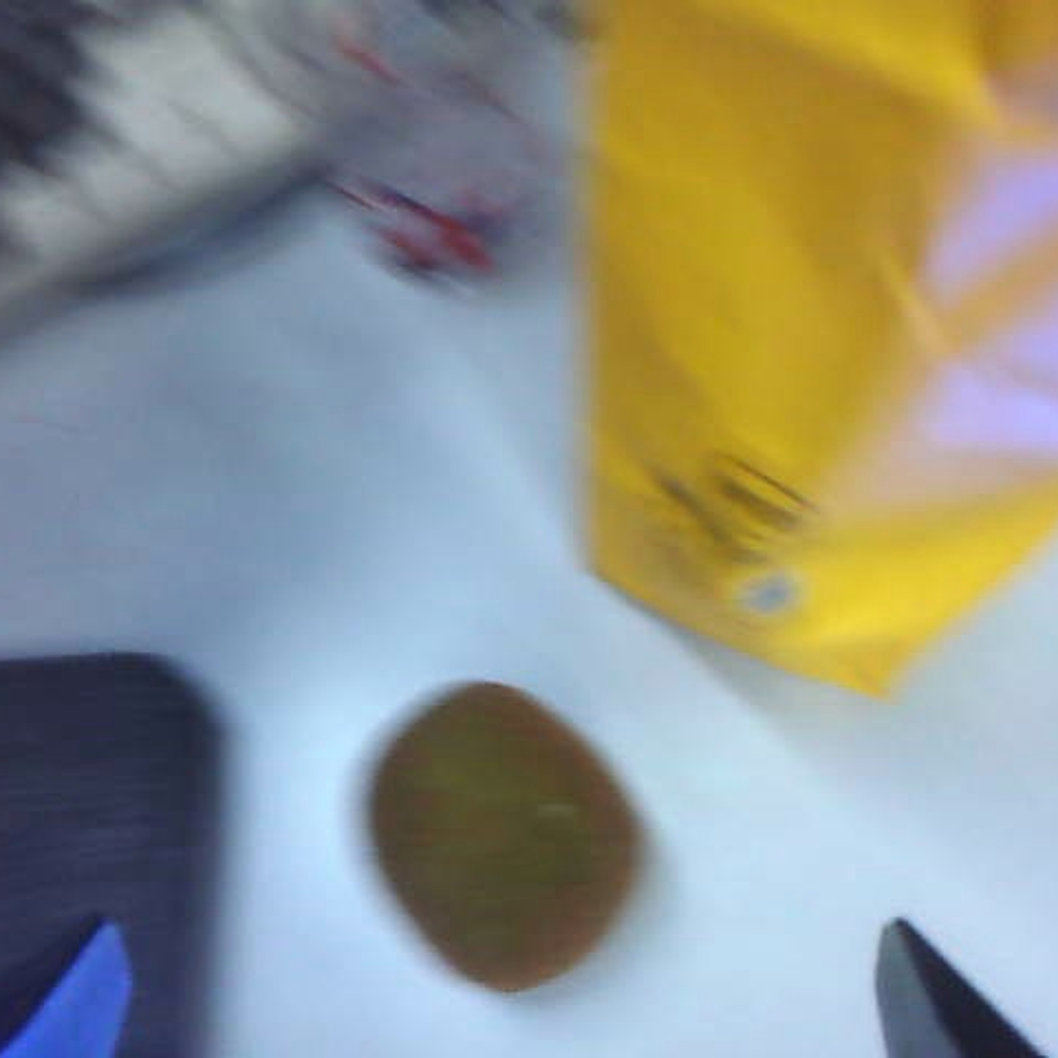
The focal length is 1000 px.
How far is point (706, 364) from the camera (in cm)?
15.6
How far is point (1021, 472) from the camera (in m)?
0.160
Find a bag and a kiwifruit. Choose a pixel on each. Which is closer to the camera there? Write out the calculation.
Bag: at (794, 331), depth ≈ 13.8 cm
Kiwifruit: at (503, 834), depth ≈ 21.9 cm
Comparison: 13.8 < 21.9
Answer: bag
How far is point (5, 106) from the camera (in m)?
0.335
